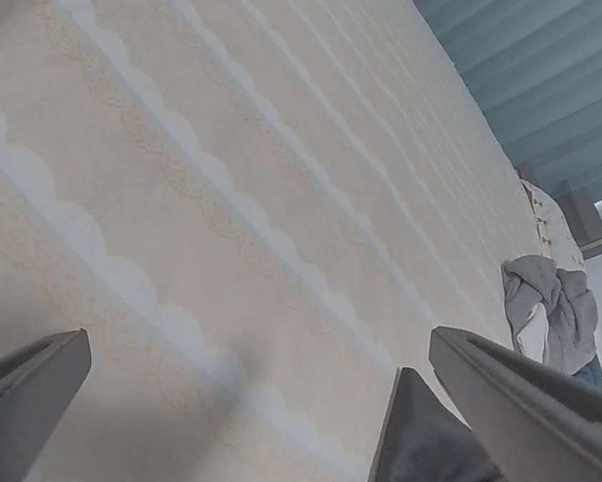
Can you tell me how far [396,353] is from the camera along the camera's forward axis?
0.276 meters

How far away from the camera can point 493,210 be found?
733 mm

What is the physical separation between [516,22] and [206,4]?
1526mm

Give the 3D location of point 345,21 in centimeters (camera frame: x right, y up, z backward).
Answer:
(6.3, 27.5, -41.7)

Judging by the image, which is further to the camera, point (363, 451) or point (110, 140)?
point (363, 451)

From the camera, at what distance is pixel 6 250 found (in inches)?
4.10

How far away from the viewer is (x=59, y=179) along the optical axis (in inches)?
4.88

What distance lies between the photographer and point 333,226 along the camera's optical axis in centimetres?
25.8

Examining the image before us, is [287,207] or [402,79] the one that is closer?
[287,207]

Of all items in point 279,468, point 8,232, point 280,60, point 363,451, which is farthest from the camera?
point 280,60

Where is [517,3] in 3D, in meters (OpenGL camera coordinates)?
(0.888, 0.874, -1.158)

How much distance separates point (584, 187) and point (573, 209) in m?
0.142

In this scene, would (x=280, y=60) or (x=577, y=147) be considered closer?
(x=280, y=60)

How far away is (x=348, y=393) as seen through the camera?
22.5cm

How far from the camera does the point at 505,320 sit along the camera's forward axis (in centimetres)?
54.8

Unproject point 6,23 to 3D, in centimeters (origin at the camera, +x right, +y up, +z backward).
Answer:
(-12.6, 8.8, -11.0)

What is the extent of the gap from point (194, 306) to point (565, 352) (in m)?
0.599

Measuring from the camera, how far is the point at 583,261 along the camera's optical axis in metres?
1.404

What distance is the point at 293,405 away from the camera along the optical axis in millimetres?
189

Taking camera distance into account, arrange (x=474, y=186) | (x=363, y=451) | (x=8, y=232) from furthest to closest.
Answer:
(x=474, y=186), (x=363, y=451), (x=8, y=232)

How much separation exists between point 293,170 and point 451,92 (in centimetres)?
78.3

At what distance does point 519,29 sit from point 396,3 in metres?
0.815

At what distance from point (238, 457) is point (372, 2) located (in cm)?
69.5
